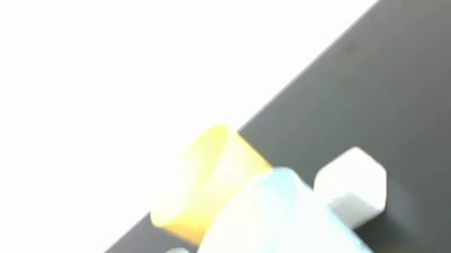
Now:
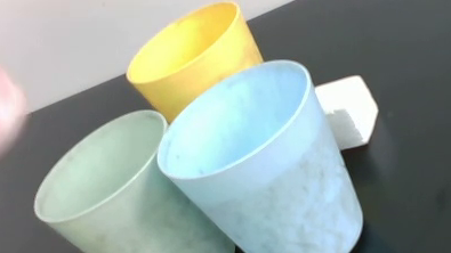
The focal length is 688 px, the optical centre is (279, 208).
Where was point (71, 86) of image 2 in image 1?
[117, 227]
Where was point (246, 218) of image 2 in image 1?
out of view
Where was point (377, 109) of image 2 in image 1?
[385, 172]
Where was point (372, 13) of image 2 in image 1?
[355, 79]
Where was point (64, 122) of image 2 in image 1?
out of view
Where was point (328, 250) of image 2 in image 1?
out of view
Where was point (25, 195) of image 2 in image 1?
out of view
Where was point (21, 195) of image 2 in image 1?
out of view
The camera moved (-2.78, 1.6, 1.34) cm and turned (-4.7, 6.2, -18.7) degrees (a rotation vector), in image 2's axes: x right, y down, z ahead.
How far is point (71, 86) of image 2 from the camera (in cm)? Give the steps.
Same point in image 1: (117, 227)
Lens distortion: small
Corrected for the turn = (117, 227) rotated by (4.7, -6.2, 18.7) degrees = (48, 104)
Disparity in x = 48 − 71 = -23 px
Pixels from centre = 48 − 279 = -231 px
Depth = (focal length × move right − pixels from centre × move ahead) ÷ disparity = (688 × (-2.78) − (-231) × 1.34) ÷ (-23) = (-1912.64 − (-309.54)) ÷ (-23) = -1603.1 ÷ (-23) = 69.7 cm
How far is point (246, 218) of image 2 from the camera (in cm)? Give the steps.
Same point in image 1: out of view, so can't triangulate
Estimated depth ≈ 28.0 cm
